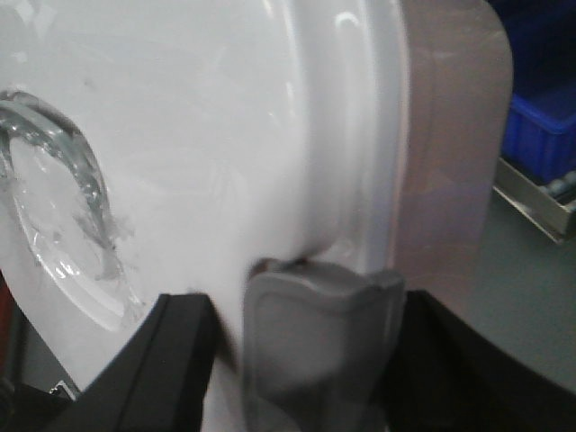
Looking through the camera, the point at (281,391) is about 0.093m away.
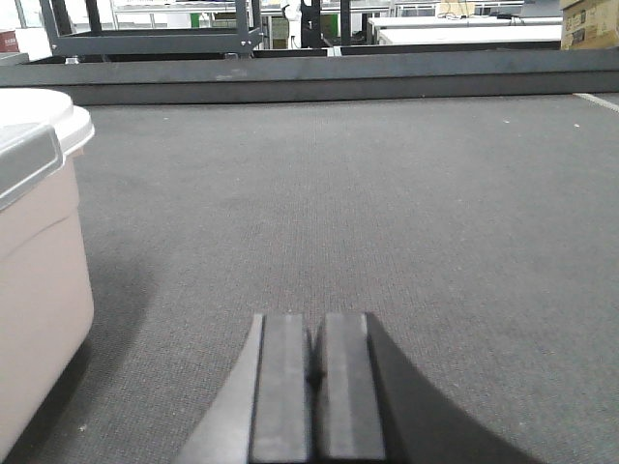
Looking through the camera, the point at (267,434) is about 0.076m away.
